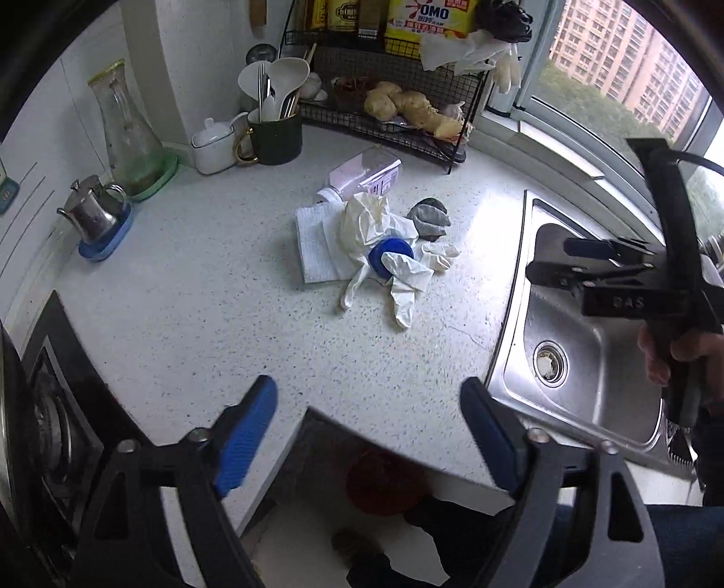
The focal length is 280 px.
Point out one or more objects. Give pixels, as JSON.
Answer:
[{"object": "red bin", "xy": [385, 481]}]

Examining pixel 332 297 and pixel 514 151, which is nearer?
pixel 332 297

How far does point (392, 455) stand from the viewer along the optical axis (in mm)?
237

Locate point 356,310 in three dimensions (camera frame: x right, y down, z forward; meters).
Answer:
(-0.009, 0.007, 0.295)

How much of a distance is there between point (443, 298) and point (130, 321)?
39.9cm

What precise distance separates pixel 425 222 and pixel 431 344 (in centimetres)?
14.8

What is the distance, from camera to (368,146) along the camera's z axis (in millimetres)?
429

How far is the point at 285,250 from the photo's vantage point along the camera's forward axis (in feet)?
1.066

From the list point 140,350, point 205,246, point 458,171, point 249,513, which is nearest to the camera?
point 249,513

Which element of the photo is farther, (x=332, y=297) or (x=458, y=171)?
(x=458, y=171)

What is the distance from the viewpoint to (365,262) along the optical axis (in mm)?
303

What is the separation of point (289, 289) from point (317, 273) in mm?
36

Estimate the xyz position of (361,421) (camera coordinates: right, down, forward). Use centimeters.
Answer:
(-0.3, 11.1, 24.5)

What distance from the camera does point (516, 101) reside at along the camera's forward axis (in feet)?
1.250

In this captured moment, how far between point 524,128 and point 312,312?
51.4 cm

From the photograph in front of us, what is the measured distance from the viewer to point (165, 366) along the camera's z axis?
0.251 meters

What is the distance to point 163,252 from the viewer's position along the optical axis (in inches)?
12.47

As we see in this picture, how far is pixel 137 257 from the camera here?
1.021 ft
